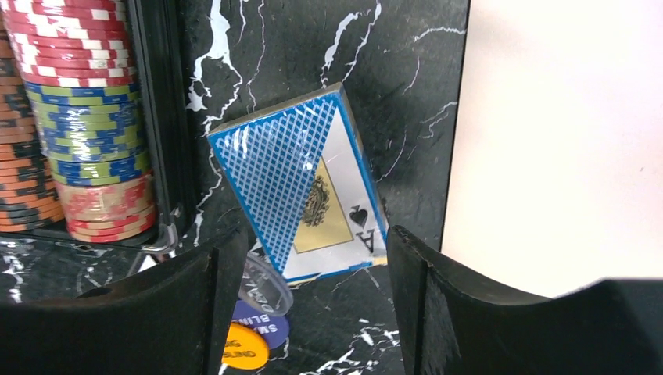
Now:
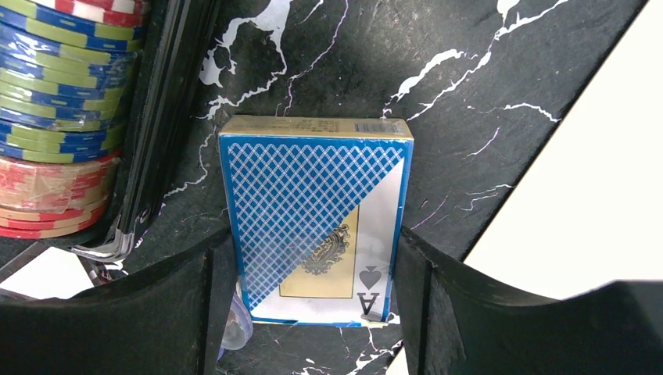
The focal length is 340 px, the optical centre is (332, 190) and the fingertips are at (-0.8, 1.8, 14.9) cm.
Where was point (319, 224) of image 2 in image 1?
[299, 181]
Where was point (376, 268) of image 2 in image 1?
[360, 206]
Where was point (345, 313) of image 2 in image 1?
[355, 255]
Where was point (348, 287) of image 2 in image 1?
[346, 231]
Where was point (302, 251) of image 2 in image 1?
[296, 208]
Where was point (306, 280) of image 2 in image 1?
[311, 232]
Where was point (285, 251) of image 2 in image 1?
[285, 212]
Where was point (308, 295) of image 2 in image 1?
[318, 246]
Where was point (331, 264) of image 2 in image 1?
[324, 213]
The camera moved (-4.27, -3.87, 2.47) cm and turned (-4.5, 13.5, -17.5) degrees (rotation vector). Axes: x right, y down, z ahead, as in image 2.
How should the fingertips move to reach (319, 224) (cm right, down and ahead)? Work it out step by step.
Match in image 1: (299, 181)
Lens distortion: small
With the camera's turn undone = (299, 181) rotated by (4.5, -13.5, 17.5) degrees = (224, 131)
Shift in x = 224 - 319 = -95 px
Pixels from centre = 224 - 332 = -108 px
Depth = (focal length × move right - pixels from centre × move ahead) / shift = (340 × (-4.27) - (-108) × 2.47) / (-95) = (-1451.8 - (-266.76)) / (-95) = -1185.04 / (-95) = 12.5 cm
Right of the camera = (x - centre x) × depth / focal length = (319 - 332) × 12.5 / 340 = -0.5 cm
Down from the camera = (y - centre y) × depth / focal length = (224 - 190) × 12.5 / 340 = 1.2 cm
Offset = (right, down, depth) - fingertips = (-0.5, 1.2, 12.5) - (-0.8, 1.8, 14.9) = (0.3, -0.6, -2.4) cm
Between the fingers? no
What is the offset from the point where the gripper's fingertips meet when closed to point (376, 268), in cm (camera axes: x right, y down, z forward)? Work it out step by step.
Match in image 1: (360, 206)
Lens distortion: small
With the camera's turn undone = (360, 206) rotated by (4.5, -13.5, 17.5) degrees = (279, 175)
Shift in x = 279 - 376 = -97 px
Pixels from centre = 279 - 332 = -53 px
Depth = (focal length × move right - pixels from centre × move ahead) / shift = (340 × (-4.27) - (-53) × 2.47) / (-97) = (-1451.8 - (-130.91)) / (-97) = -1320.89 / (-97) = 13.6 cm
Right of the camera = (x - centre x) × depth / focal length = (376 - 332) × 13.6 / 340 = 1.8 cm
Down from the camera = (y - centre y) × depth / focal length = (268 - 190) × 13.6 / 340 = 3.1 cm
Offset = (right, down, depth) - fingertips = (1.8, 3.1, 13.6) - (-0.8, 1.8, 14.9) = (2.6, 1.3, -1.3) cm
Between the fingers? maybe
